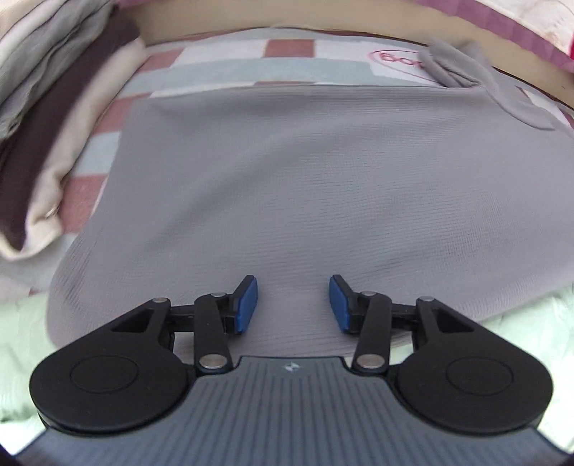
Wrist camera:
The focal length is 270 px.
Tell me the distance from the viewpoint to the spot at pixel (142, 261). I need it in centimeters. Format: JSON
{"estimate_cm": 15.3}
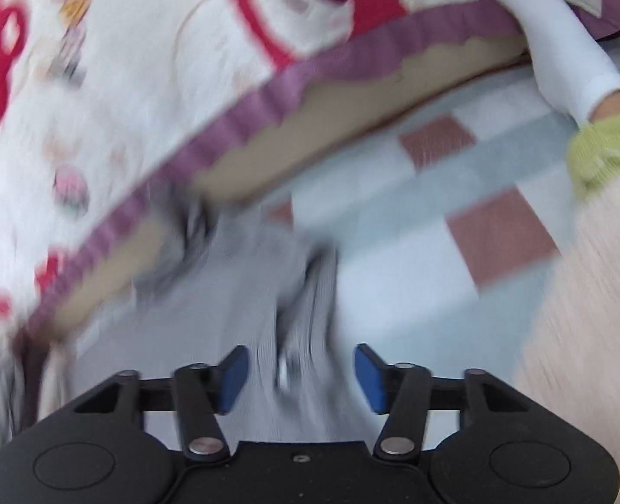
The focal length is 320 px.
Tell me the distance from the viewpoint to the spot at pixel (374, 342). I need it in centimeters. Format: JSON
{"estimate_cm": 22.7}
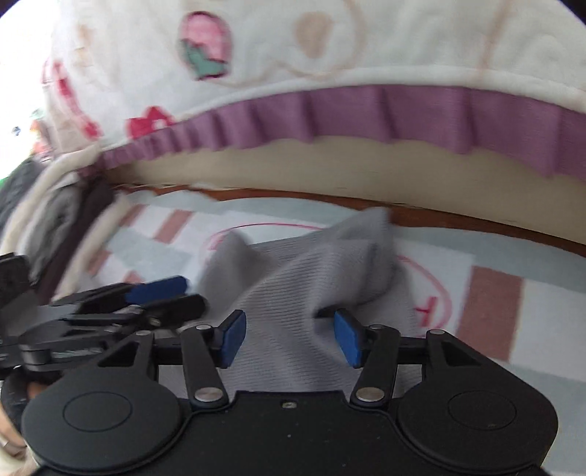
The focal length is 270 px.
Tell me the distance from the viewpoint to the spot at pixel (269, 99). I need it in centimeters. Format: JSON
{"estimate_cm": 20.2}
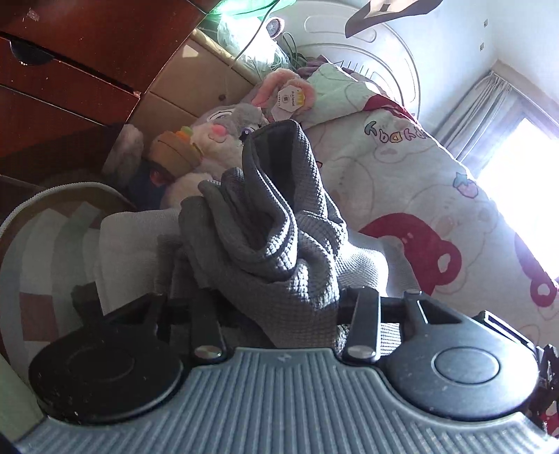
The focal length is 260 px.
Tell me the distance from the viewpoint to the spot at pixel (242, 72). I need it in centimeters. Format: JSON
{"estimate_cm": 54.8}
